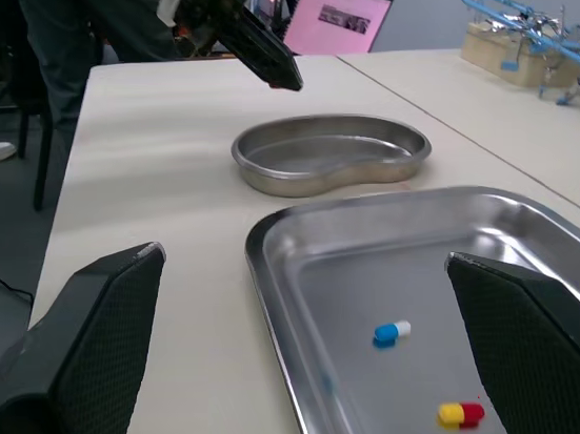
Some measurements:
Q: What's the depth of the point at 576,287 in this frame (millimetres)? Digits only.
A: 249
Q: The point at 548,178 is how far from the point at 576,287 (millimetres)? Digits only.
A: 159
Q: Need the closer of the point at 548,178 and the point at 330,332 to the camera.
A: point at 330,332
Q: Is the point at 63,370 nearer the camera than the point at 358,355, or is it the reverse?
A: point at 63,370
